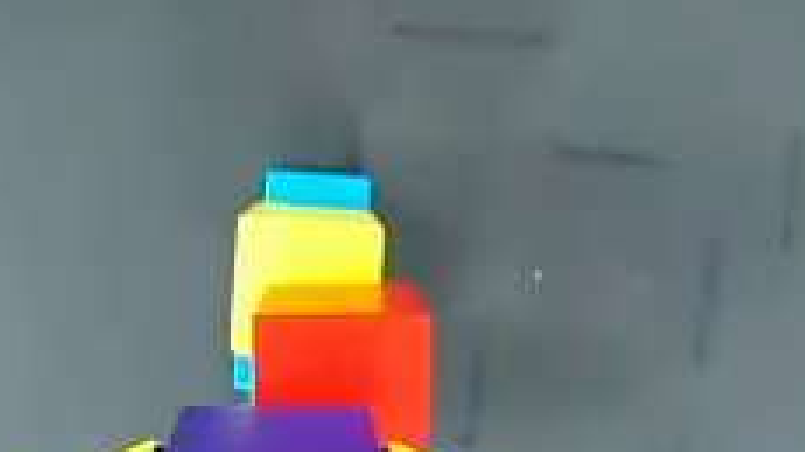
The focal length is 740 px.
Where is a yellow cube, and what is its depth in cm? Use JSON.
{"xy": [288, 243], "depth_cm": 15.2}
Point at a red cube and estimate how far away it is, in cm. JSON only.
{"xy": [327, 341], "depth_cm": 12.3}
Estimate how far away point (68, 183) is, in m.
0.247
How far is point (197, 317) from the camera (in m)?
0.246
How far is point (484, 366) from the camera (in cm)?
24.0
